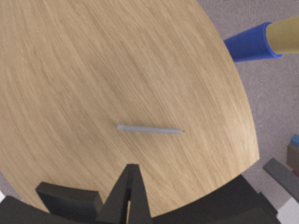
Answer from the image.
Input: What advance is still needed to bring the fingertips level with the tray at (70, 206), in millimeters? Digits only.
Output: 130
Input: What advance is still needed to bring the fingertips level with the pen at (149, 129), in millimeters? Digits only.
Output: 121
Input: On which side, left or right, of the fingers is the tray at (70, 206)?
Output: left
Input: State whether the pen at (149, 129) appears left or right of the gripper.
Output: right
